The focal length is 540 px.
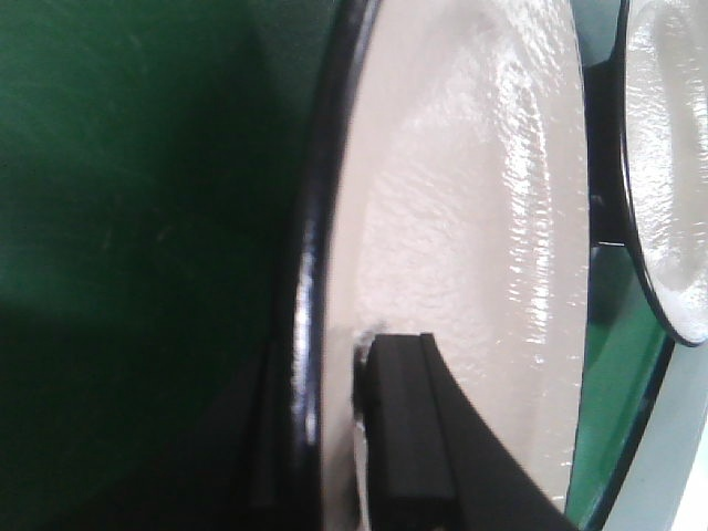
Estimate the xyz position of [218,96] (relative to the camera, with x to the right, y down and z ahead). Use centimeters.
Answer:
(-3.1, -3.7, 13.6)

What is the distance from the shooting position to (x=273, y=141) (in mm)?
149

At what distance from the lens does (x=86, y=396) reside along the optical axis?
0.12 metres

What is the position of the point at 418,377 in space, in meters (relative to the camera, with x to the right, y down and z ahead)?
(0.013, 0.022, 0.090)

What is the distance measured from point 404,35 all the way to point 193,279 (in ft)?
0.25

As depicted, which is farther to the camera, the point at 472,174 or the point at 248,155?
the point at 472,174

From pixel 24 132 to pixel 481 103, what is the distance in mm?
125

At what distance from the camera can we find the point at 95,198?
0.12 meters

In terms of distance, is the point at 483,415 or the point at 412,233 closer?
the point at 412,233

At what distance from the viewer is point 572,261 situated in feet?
0.73

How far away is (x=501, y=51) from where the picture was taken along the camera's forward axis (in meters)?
0.17

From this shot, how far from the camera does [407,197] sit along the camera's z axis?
14.3cm

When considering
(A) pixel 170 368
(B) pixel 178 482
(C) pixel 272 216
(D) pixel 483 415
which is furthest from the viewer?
(D) pixel 483 415

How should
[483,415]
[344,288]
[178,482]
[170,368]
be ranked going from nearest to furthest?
[178,482]
[344,288]
[170,368]
[483,415]

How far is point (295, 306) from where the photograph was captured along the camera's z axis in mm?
81

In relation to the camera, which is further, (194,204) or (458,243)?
(458,243)

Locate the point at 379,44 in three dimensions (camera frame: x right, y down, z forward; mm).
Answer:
(7, -36, 100)

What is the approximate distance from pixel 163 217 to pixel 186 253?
11 millimetres

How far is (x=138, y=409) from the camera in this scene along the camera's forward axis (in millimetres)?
126

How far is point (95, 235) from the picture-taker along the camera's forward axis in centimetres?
11.6

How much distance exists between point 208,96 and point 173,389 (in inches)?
2.83

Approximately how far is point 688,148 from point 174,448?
37.2cm

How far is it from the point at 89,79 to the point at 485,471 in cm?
10.6
